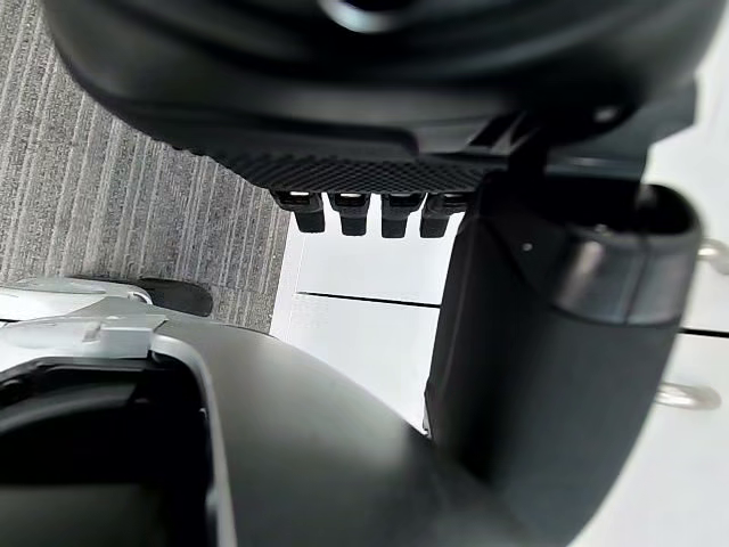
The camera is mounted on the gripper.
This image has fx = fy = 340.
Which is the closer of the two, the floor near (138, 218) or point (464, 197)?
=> point (464, 197)
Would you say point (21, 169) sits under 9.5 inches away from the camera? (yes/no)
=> no
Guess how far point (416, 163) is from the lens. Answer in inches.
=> approximately 2.8 inches
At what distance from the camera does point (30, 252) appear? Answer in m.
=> approximately 0.450 metres
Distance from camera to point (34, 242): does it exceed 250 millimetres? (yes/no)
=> yes
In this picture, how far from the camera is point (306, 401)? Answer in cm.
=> approximately 6.7 centimetres
